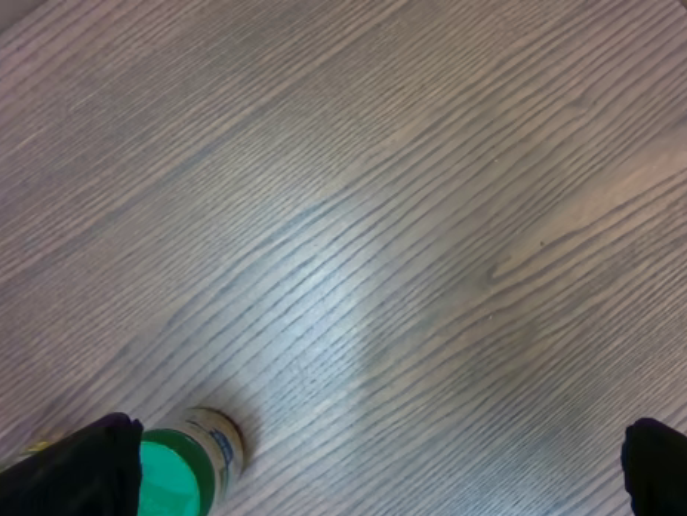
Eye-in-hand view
* **gripper tip distance to the green-lidded jar at pixel (193, 450):** 8.8 in
